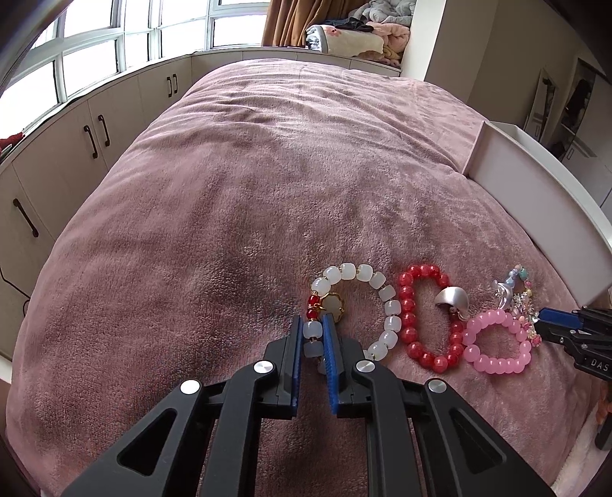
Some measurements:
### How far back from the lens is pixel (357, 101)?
33.8 cm

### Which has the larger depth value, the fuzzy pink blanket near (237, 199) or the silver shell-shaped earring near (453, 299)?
The fuzzy pink blanket

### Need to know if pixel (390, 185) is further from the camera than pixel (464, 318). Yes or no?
Yes

